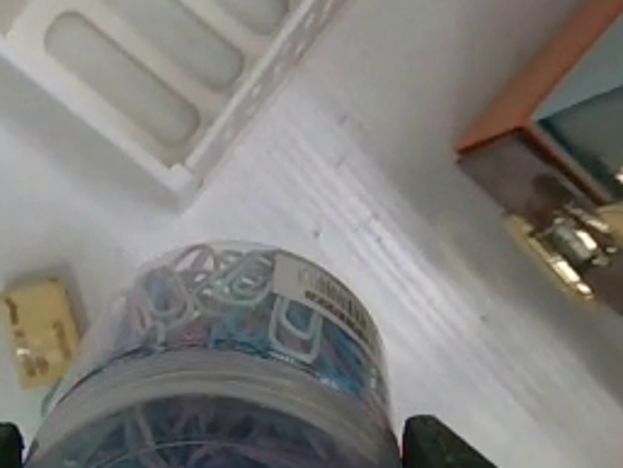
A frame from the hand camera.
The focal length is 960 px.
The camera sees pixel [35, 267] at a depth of 0.31 meters.
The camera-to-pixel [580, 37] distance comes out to 0.28 meters.
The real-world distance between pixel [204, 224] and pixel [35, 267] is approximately 0.06 meters.
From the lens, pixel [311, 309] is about 0.16 meters away.
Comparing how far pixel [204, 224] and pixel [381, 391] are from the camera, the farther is pixel [204, 224].
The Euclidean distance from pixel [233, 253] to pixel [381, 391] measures 0.04 meters.
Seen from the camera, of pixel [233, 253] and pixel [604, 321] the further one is pixel [604, 321].
